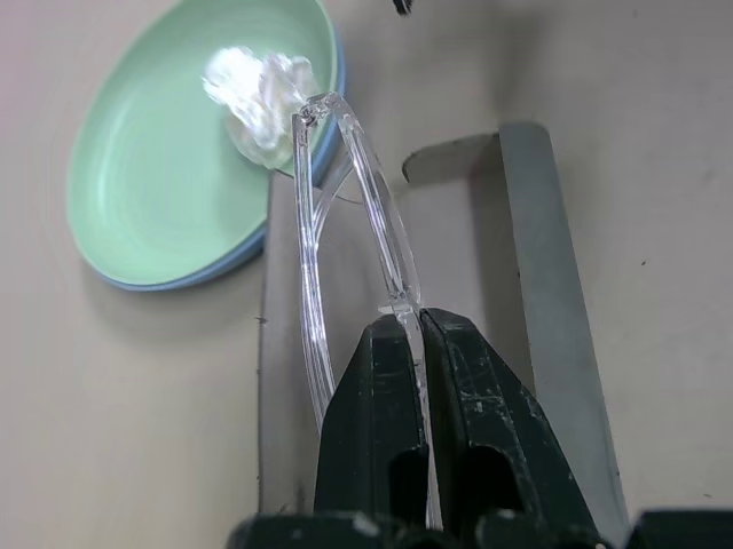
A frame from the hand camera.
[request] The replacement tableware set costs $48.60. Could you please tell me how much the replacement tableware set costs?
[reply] The replacement tableware set costs $48.60.
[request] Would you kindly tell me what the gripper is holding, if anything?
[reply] The gripper is holding a clear, transparent tong-like object.
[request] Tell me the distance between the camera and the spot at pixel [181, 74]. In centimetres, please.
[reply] about 29.7 centimeters
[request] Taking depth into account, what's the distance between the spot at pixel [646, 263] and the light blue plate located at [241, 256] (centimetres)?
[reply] about 16.9 centimeters
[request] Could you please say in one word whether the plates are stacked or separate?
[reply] Stacked
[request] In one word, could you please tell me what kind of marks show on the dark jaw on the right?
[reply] Scratches
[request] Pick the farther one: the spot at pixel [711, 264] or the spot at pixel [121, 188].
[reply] the spot at pixel [121, 188]
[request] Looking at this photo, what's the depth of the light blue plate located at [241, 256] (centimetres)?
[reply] about 21.5 centimeters
